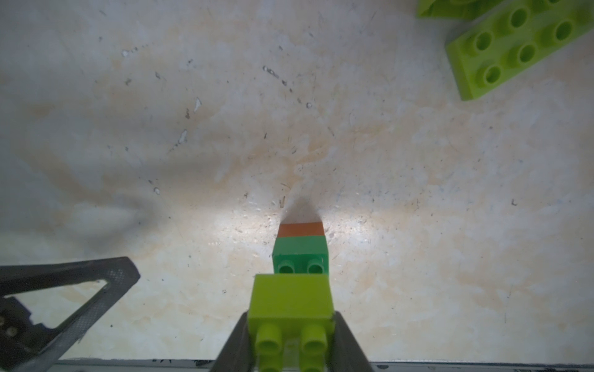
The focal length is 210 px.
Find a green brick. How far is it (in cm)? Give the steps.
Position in the image: (300, 253)
Endpoints: (272, 254), (328, 254)
Span in the image = 328 - 272 = 56 px
Actual span ~ 3.2 cm
Depth = focal length * actual span / span in the image = 210 * 3.2 / 56 = 12.0 cm
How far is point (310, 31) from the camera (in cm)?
11.8
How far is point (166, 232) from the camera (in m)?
0.161
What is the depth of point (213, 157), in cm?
14.2
